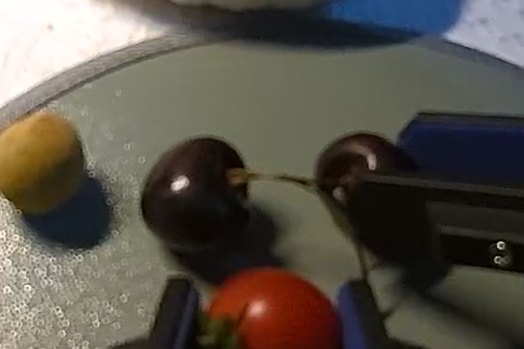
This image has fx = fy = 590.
Does hugging the right side of the frame give more or less clearance from the beige ball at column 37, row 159 than hugging the left side?
More
Would 'it's to the right of the beige ball' be a correct hint for locating the dark round fruit at column 191, row 202 in this photo?
Yes
If a cursor that belongs on the small red tomato at column 270, row 331 sat on the dark round fruit at column 191, row 202 instead, which way would it be off, right or left?
Left
Printing this photo line by line beginning at the top, would the small red tomato at column 270, row 331 start printing earlier than the beige ball?
No
